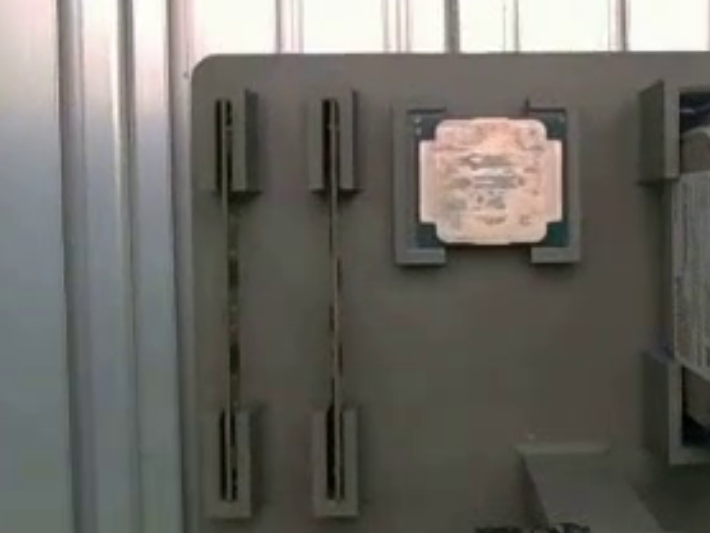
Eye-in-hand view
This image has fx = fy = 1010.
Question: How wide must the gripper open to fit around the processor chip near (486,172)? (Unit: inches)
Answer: roughly 1.9 in

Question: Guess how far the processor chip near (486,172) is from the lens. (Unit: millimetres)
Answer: roughly 346 mm

